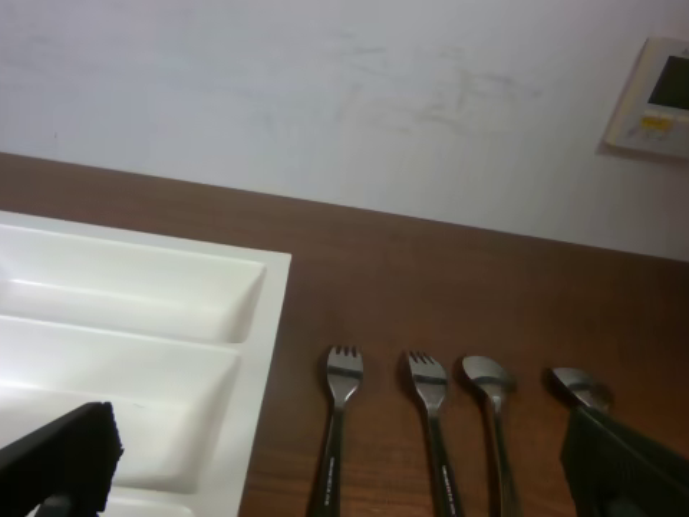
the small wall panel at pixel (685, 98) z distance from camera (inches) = 22.3
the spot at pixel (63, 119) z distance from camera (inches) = 22.8
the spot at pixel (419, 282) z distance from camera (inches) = 19.8
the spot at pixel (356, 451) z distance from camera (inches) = 11.8
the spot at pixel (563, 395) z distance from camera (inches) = 14.8
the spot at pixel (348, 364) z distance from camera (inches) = 14.0
